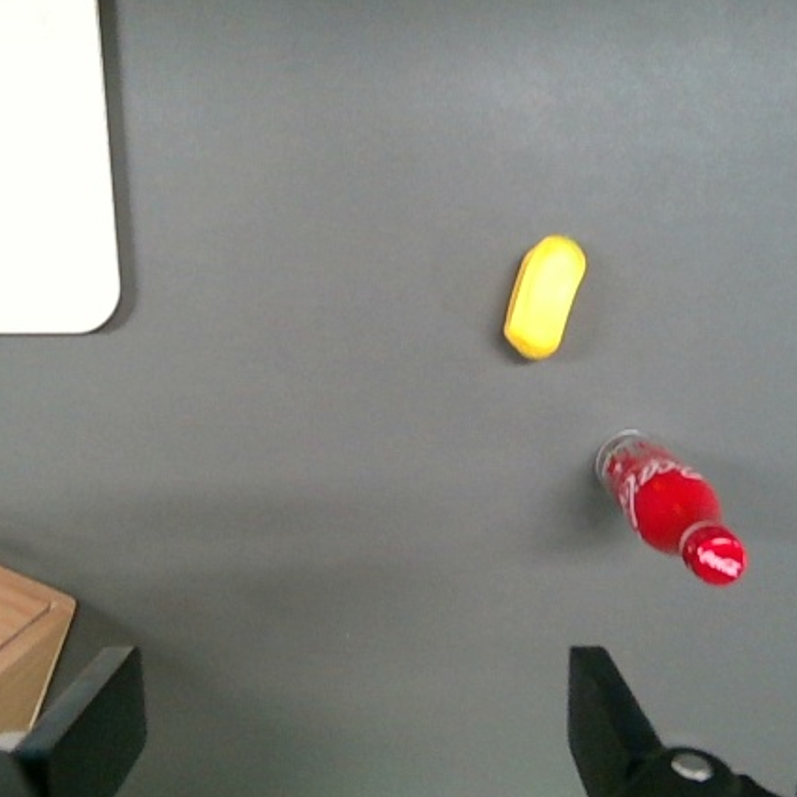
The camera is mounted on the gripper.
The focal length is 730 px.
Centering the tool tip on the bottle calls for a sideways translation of 0.17 metres to the right.
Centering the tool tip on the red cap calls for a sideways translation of 0.17 metres to the right.
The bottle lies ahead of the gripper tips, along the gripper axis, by 0.25 metres.
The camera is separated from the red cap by 0.36 metres.
